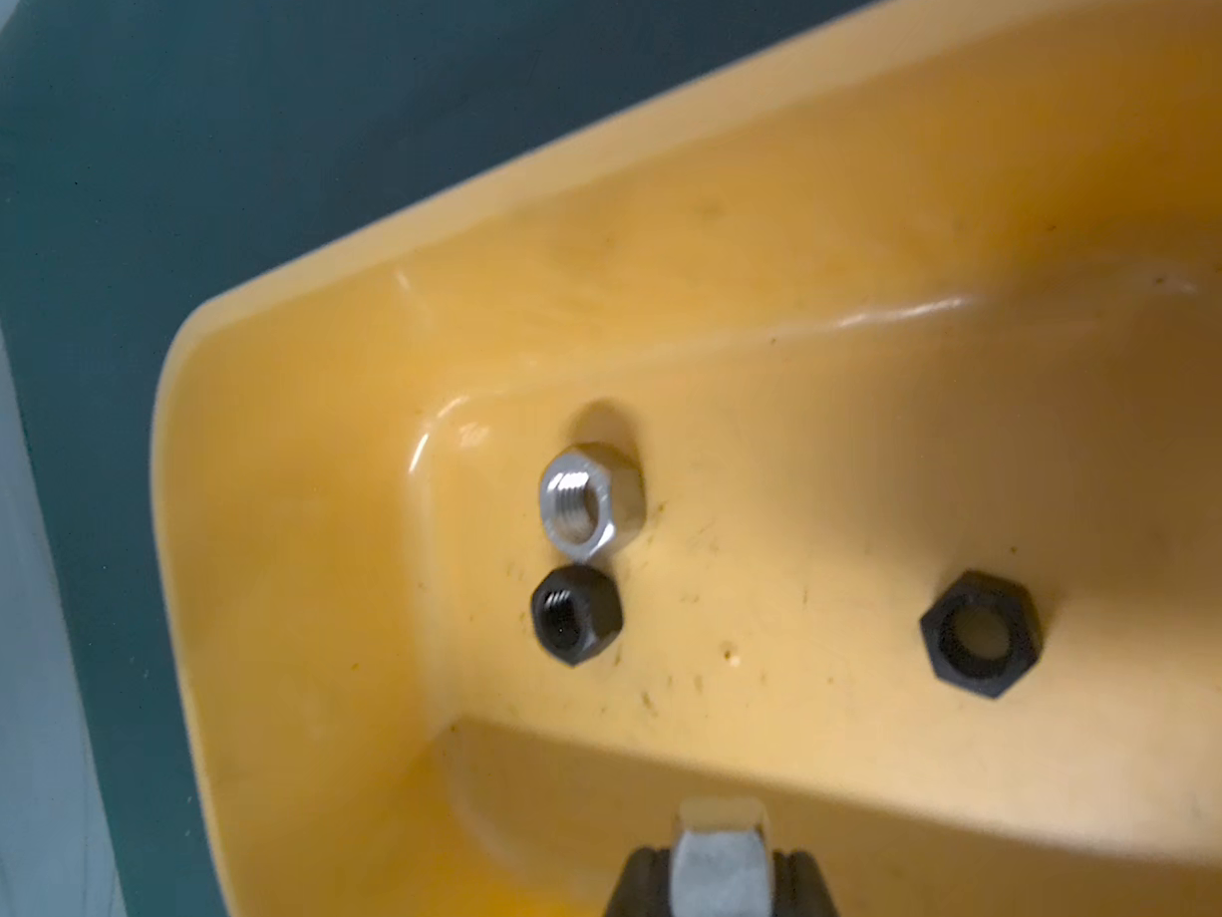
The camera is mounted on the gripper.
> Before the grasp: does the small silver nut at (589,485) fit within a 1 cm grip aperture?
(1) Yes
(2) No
2
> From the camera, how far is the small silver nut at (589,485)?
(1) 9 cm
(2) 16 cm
2
